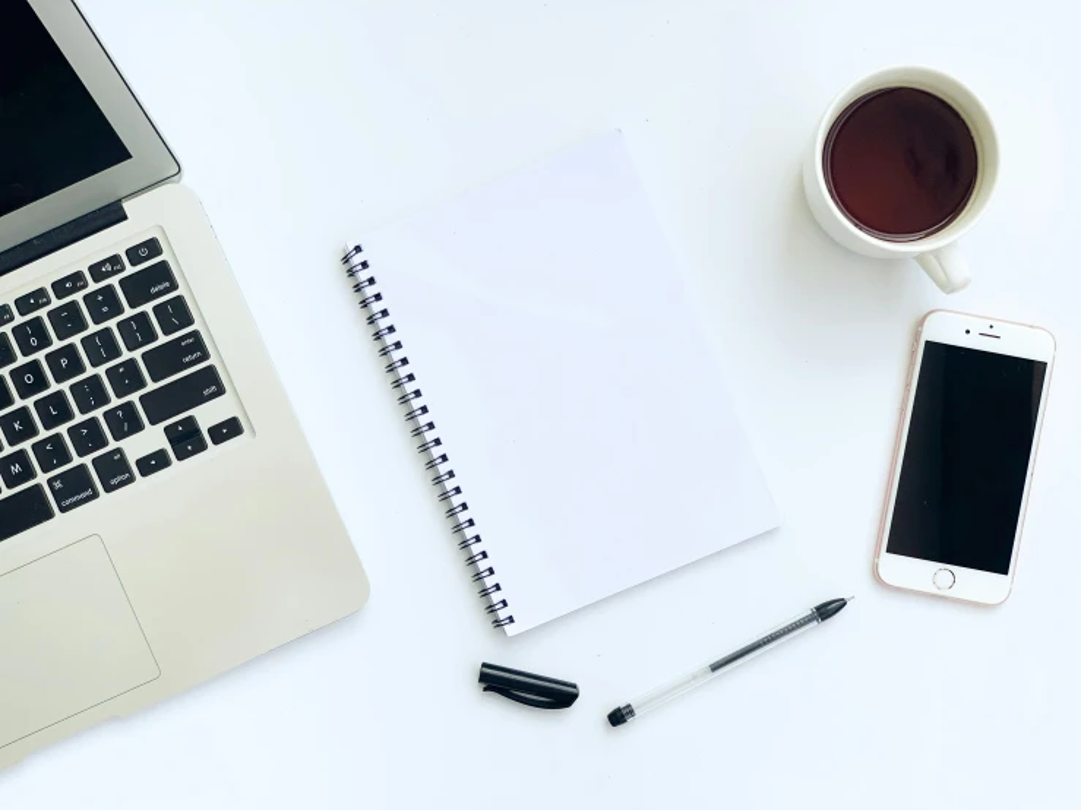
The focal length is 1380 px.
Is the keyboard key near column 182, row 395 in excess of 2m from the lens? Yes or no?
No

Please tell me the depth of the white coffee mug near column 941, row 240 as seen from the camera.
~0.628m

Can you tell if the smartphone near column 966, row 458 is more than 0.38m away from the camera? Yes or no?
Yes

